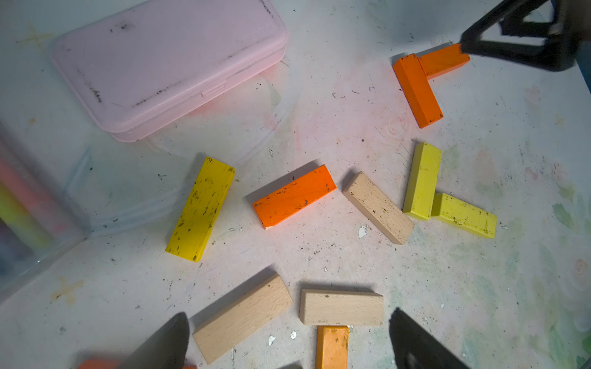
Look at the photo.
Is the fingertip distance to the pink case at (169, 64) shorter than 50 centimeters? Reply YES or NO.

YES

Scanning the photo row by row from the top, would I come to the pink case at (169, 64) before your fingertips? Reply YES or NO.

YES

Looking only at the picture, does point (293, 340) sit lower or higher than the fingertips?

lower

